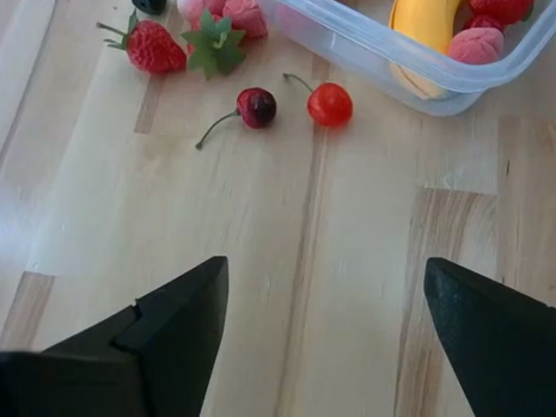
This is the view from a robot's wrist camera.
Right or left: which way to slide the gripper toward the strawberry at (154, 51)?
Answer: Left.
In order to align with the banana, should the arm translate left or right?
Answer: Right.
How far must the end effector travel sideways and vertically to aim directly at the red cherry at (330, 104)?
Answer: Right: 0.010 meters and up: 0.035 meters.
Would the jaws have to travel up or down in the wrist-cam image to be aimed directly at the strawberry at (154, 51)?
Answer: Up.
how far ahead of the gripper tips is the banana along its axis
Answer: 0.133 meters.
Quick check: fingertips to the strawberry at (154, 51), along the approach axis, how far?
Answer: 0.162 meters.
